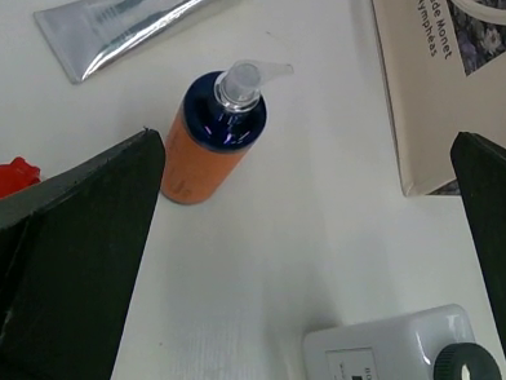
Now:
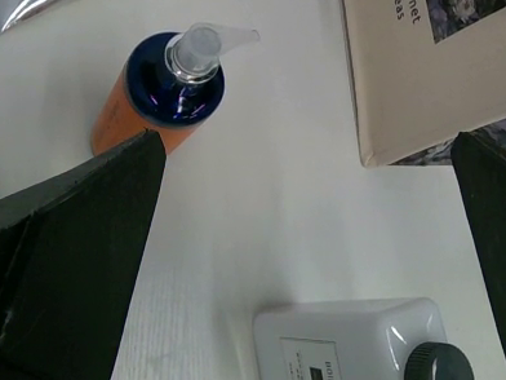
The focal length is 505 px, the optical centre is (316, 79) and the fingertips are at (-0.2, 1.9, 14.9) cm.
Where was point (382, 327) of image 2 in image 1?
[412, 328]
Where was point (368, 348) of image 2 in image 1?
[401, 350]
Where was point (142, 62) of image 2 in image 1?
[196, 97]
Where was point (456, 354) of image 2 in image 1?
[481, 353]
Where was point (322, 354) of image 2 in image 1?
[361, 362]
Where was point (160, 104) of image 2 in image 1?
[213, 132]
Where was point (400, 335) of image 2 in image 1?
[429, 336]
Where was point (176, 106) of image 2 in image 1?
[225, 134]
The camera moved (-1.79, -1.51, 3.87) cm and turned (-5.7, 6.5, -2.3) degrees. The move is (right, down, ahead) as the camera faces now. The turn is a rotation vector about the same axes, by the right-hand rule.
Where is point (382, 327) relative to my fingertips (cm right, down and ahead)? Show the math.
Same point in image 1: (412, 328)
Lens distortion: small
With the camera's turn undone = (412, 328) rotated by (5.7, -6.5, 2.3) degrees = (342, 268)
Shift in y = 268 - 327 = -59 px
Pixels from centre = 268 - 79 = 189 px
Depth = (focal length * move down - pixels from centre * move ahead) / shift = (505 * (-1.51) - 189 * 3.87) / (-59) = (-762.55 - 731.43) / (-59) = -1493.98 / (-59) = 25.3 cm
Right of the camera = (x - centre x) * depth / focal length = (382 - 316) * 25.3 / 505 = 3.3 cm
Down from the camera = (y - centre y) * depth / focal length = (327 - 79) * 25.3 / 505 = 12.4 cm
From the fingertips = (right, down, depth) - fingertips = (3.3, 12.4, 25.3) - (-0.2, 1.9, 14.9) = (3.5, 10.5, 10.4) cm
Between the fingers? no
